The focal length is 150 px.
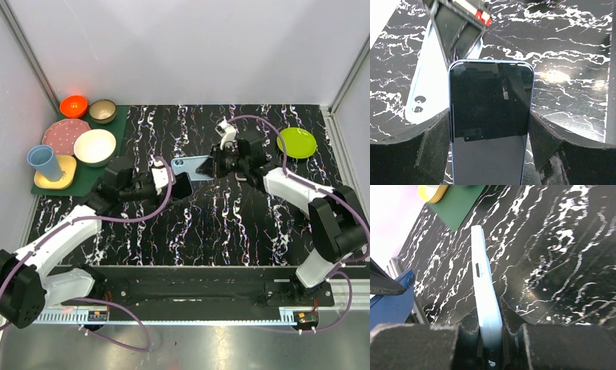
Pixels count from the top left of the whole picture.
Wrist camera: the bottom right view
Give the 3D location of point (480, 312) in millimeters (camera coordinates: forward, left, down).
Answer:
(82, 8, 18)

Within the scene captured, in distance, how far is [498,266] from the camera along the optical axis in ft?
1.07

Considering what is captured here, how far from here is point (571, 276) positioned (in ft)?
0.79

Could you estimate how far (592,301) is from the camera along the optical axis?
0.22 meters

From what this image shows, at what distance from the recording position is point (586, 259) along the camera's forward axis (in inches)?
9.14

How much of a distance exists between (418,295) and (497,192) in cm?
39.1

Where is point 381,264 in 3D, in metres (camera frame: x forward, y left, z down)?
(0.665, 0.504, -0.065)

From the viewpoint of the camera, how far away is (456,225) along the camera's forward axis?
17.06 inches

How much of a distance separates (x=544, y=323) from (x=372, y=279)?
24.6 centimetres

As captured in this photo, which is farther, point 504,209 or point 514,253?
point 504,209

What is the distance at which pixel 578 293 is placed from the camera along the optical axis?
0.23m

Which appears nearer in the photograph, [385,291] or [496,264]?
[385,291]

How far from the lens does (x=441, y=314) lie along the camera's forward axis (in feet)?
1.34

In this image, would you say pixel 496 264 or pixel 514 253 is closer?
pixel 514 253

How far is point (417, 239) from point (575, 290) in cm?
55.0

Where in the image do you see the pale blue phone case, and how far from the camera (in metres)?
(483, 285), 0.089 metres

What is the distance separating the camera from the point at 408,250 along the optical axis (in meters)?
0.58

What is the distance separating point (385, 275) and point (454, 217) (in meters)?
0.33
